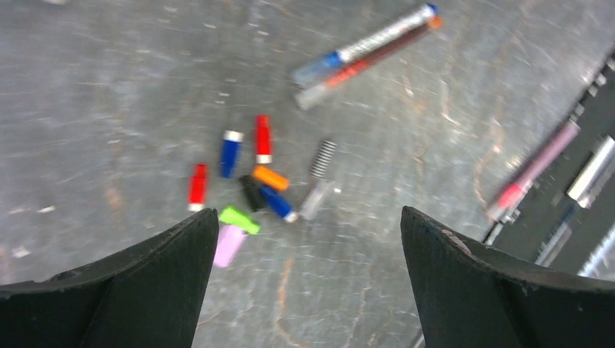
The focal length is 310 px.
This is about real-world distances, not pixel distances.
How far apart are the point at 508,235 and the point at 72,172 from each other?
419 mm

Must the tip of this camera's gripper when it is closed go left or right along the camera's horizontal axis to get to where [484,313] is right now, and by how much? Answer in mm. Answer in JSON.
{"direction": "right", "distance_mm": 44}

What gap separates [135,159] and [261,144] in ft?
0.36

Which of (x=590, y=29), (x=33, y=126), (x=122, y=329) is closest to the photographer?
(x=122, y=329)

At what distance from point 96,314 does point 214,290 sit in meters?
0.26

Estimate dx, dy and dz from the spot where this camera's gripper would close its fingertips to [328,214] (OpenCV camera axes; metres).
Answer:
(0.018, 0.019, 0.149)

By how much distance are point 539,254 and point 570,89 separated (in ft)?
0.56

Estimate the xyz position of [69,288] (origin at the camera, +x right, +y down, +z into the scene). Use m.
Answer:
(-0.047, 0.022, 0.060)

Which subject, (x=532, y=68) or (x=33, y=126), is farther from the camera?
(x=532, y=68)

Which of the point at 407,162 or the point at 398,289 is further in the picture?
the point at 398,289

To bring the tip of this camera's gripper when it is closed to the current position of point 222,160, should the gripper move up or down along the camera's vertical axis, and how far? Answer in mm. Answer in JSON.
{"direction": "up", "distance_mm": 31}

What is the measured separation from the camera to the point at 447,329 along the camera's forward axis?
9.8 cm

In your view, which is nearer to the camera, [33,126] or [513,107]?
[33,126]

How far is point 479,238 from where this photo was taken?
1.053ft

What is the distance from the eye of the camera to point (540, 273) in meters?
0.07

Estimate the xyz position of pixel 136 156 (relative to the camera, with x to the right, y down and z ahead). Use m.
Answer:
(-0.152, -0.016, 0.270)

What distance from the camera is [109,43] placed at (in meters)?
0.25

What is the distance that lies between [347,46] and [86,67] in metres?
0.22

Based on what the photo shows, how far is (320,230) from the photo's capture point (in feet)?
0.99

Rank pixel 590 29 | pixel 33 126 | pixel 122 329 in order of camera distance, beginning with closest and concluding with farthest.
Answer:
pixel 122 329, pixel 33 126, pixel 590 29

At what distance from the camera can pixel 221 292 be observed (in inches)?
11.91

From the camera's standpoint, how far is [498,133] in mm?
300

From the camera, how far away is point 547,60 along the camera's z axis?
29.1 centimetres

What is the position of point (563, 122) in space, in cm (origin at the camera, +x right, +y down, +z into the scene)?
(24.7, -5.1, 30.5)

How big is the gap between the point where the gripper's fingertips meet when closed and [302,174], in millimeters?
140

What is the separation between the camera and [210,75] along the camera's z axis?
263 mm

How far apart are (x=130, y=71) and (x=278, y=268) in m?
0.22
